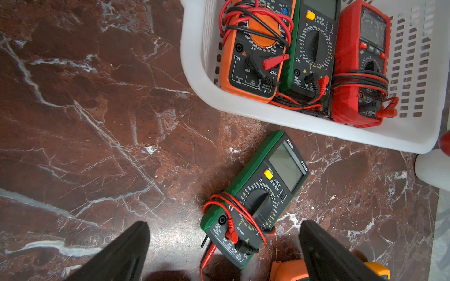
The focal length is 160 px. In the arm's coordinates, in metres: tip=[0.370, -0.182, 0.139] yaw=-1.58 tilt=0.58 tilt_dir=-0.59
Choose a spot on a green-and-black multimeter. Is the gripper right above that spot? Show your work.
Green-and-black multimeter: pixel (255, 199)
Going straight down, the gripper lands at: (192, 180)
Offset right in the image ≈ 0.077 m
Offset up in the image ≈ -0.022 m
Image right, in the arm's axes = (cos(yaw), sin(yaw)) = (cos(-1.58), sin(-1.58)) = (-0.009, -1.000)
Image up, in the arm's axes = (-sin(yaw), cos(yaw)) = (1.000, -0.009)
Move = offset right × image right + offset up × image up = 0.077 × (-0.009, -1.000) + (-0.022) × (1.000, -0.009) = (-0.023, -0.077) m
Goal = tip + move = (0.370, -0.182) + (-0.023, -0.077) = (0.347, -0.259) m
Length of the move = √((-0.023)² + (-0.077)²) = 0.080 m
Lined up (within 0.02 m)? 0.080 ≥ 0.02, so no
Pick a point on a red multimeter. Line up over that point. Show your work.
Red multimeter: pixel (360, 63)
Going straight down, the gripper lands at: (192, 180)
Offset right in the image ≈ 0.236 m
Offset up in the image ≈ 0.157 m
Image right, in the arm's axes = (cos(yaw), sin(yaw)) = (cos(-1.58), sin(-1.58)) = (-0.009, -1.000)
Image up, in the arm's axes = (-sin(yaw), cos(yaw)) = (1.000, -0.009)
Move = offset right × image right + offset up × image up = 0.236 × (-0.009, -1.000) + 0.157 × (1.000, -0.009) = (0.155, -0.237) m
Goal = tip + move = (0.370, -0.182) + (0.155, -0.237) = (0.525, -0.419) m
Length of the move = √(0.155² + (-0.237)²) = 0.283 m
Already lined up (within 0.02 m)? 0.283 ≥ 0.02, so no
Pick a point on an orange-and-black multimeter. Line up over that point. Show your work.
Orange-and-black multimeter: pixel (253, 48)
Going straight down, the gripper lands at: (192, 180)
Offset right in the image ≈ 0.065 m
Offset up in the image ≈ 0.153 m
Image right, in the arm's axes = (cos(yaw), sin(yaw)) = (cos(-1.58), sin(-1.58)) = (-0.009, -1.000)
Image up, in the arm's axes = (-sin(yaw), cos(yaw)) = (1.000, -0.009)
Move = offset right × image right + offset up × image up = 0.065 × (-0.009, -1.000) + 0.153 × (1.000, -0.009) = (0.152, -0.066) m
Goal = tip + move = (0.370, -0.182) + (0.152, -0.066) = (0.522, -0.248) m
Length of the move = √(0.152² + (-0.066)²) = 0.166 m
Already lined up (within 0.02 m)? 0.166 ≥ 0.02, so no
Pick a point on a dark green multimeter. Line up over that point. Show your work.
Dark green multimeter: pixel (314, 43)
Going straight down, the gripper lands at: (192, 180)
Offset right in the image ≈ 0.169 m
Offset up in the image ≈ 0.183 m
Image right, in the arm's axes = (cos(yaw), sin(yaw)) = (cos(-1.58), sin(-1.58)) = (-0.009, -1.000)
Image up, in the arm's axes = (-sin(yaw), cos(yaw)) = (1.000, -0.009)
Move = offset right × image right + offset up × image up = 0.169 × (-0.009, -1.000) + 0.183 × (1.000, -0.009) = (0.181, -0.171) m
Goal = tip + move = (0.370, -0.182) + (0.181, -0.171) = (0.551, -0.353) m
Length of the move = √(0.181² + (-0.171)²) = 0.249 m
Already lined up (within 0.02 m)? 0.249 ≥ 0.02, so no
